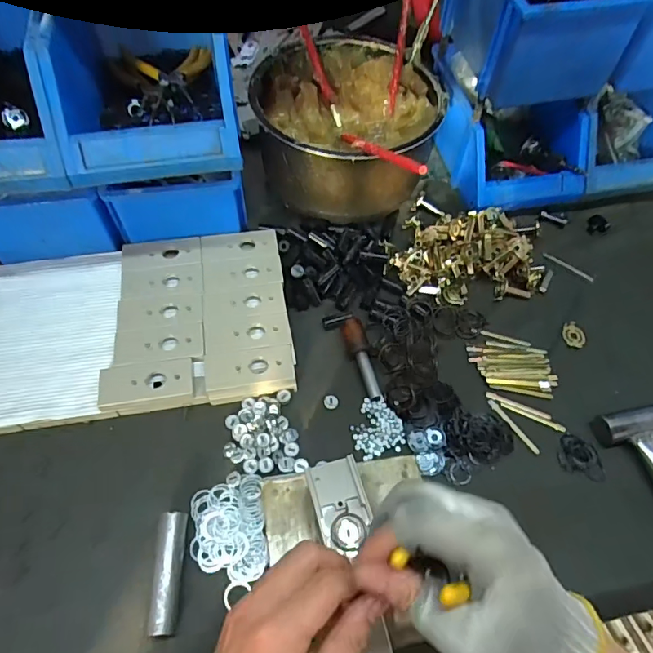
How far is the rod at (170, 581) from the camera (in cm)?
41.5
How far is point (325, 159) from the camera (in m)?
0.571
